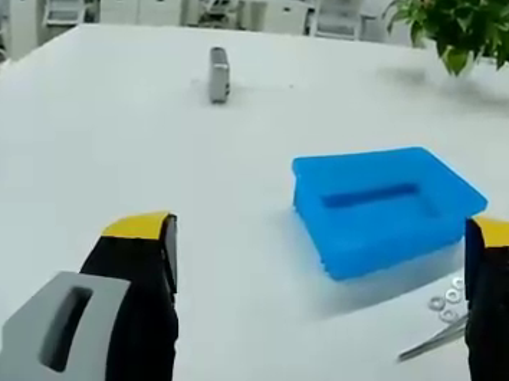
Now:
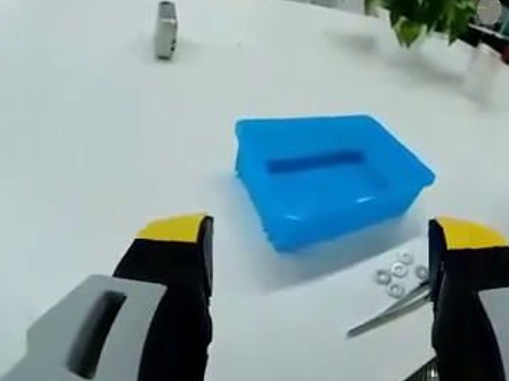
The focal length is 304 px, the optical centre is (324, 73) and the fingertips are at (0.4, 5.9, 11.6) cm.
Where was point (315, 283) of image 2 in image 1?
[370, 310]
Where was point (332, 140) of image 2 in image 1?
[387, 173]
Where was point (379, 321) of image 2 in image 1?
[431, 344]
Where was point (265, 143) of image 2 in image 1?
[322, 179]
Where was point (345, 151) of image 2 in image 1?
[400, 184]
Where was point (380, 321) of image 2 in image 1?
[432, 345]
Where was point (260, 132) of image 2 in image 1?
[317, 169]
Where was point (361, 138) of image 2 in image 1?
[416, 170]
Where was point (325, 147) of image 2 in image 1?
[380, 181]
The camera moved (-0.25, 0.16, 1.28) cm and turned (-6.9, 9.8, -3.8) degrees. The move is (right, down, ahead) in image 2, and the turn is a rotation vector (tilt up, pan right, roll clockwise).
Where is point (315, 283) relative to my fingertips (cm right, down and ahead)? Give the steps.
In image 1: (370, 310)
Lens distortion: too large to triangulate
Depth ≈ 19.0 cm
Right of the camera ≈ -0.6 cm
Down from the camera ≈ 15.9 cm
Offset = (right, down, depth) − fingertips = (-0.6, 15.9, 19.0) − (0.4, 5.9, 11.6) = (-1.0, 10.0, 7.4) cm
Between the fingers? no
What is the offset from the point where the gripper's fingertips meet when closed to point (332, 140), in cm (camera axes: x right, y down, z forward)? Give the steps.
In image 1: (387, 173)
Lens distortion: small
With the camera's turn undone = (387, 173) rotated by (6.9, -9.8, 3.8) degrees = (328, 134)
Shift in y = 134 − 140 = -6 px, too small to triangulate
Depth ≈ 33.4 cm
Right of the camera = (x − centre x) × depth ÷ focal length = (332 − 324) × 33.4 ÷ 304 = 0.9 cm
Down from the camera = (y − centre y) × depth ÷ focal length = (140 − 73) × 33.4 ÷ 304 = 7.4 cm
Offset = (right, down, depth) − fingertips = (0.9, 7.4, 33.4) − (0.4, 5.9, 11.6) = (0.5, 1.5, 21.8) cm
Between the fingers? no
